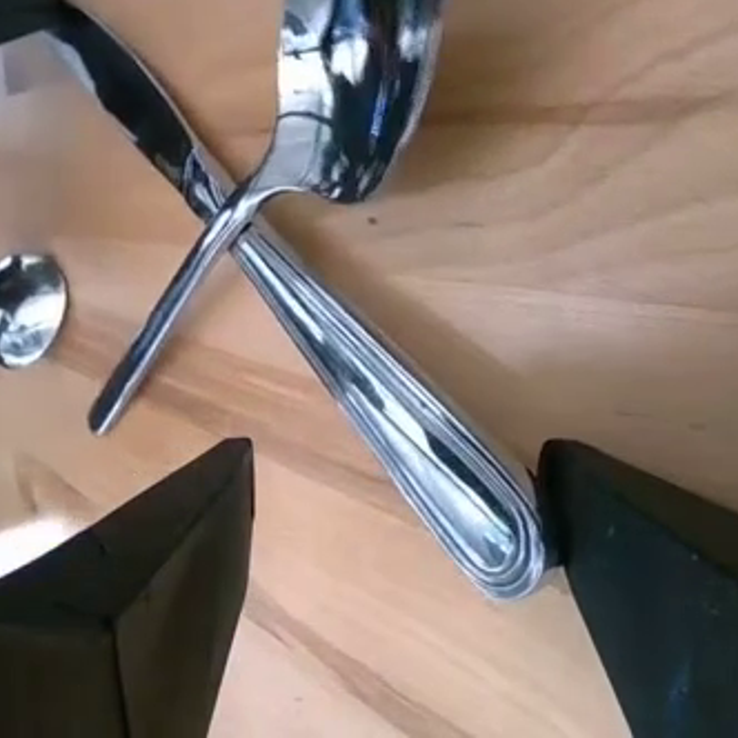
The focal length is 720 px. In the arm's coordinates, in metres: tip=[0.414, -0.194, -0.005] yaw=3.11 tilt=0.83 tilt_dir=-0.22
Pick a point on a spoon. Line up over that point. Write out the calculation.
Spoon: at (23, 296)
Where the gripper would land: (423, 469)
Error right in the picture ≈ -0.162 m
Error up in the picture ≈ 0.010 m
Picture right, in the arm's axes = (cos(yaw), sin(yaw)) = (cos(3.11), sin(3.11)) = (-1.000, 0.032)
Picture up, in the arm's axes = (-sin(yaw), cos(yaw)) = (-0.032, -1.000)
Move = error right × picture right + error up × picture up = -0.162 × (-1.000, 0.032) + 0.010 × (-0.032, -1.000) = (0.162, -0.015) m
Target = tip + move = (0.414, -0.194) + (0.162, -0.015) = (0.576, -0.209) m
Length of the move = √(0.162² + (-0.015)²) = 0.163 m
Lined up before the move (within 0.02 m)? 0.163 ≥ 0.02, so no
